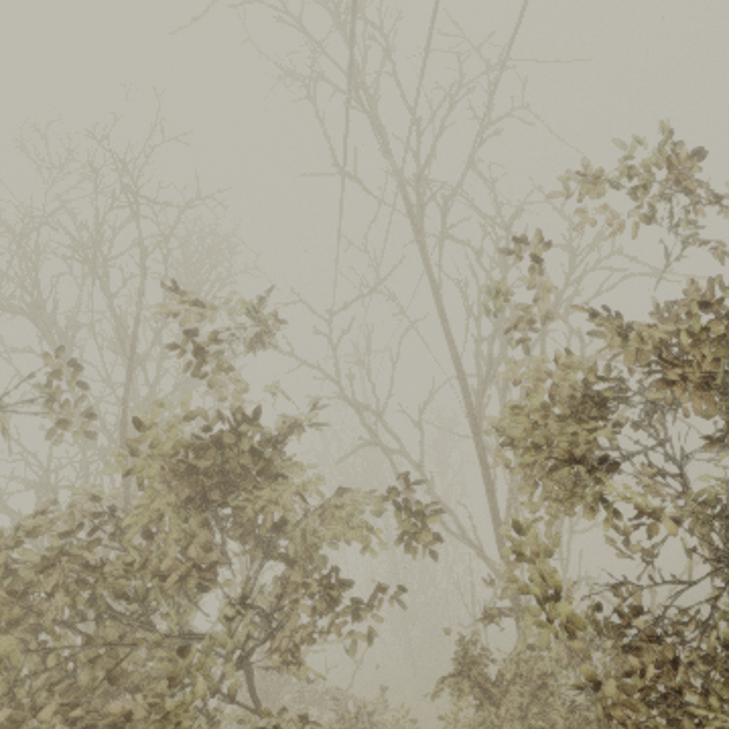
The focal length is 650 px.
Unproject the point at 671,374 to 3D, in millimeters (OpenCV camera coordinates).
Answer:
(1455, 40, 2964)

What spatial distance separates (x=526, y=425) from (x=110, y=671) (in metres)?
3.14

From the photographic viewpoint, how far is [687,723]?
3523 millimetres

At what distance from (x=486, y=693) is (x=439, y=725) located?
10722 mm

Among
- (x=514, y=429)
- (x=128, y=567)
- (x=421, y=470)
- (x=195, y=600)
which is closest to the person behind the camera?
(x=514, y=429)

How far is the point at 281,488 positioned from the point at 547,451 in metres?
1.86

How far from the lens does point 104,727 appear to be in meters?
4.68

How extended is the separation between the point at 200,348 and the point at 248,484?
1.07 metres

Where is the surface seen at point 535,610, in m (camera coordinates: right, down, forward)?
(0.89, 1.21, 3.46)

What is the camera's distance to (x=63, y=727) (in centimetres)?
449

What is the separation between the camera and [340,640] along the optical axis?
8.75m

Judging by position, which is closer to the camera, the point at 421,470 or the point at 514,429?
the point at 514,429

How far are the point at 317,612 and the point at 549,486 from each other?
223 centimetres

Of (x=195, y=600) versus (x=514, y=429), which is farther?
(x=195, y=600)

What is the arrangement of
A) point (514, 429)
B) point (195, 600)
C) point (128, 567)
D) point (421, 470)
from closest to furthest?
point (514, 429) → point (128, 567) → point (195, 600) → point (421, 470)

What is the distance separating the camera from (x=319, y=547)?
5944mm

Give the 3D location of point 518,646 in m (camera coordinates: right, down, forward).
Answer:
(1.48, 2.55, 6.40)

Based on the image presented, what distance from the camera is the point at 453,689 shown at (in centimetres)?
629

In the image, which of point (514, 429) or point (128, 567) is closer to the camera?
point (514, 429)

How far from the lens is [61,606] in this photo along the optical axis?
15.9ft

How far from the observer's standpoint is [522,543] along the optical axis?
145 inches

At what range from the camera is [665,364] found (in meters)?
2.94
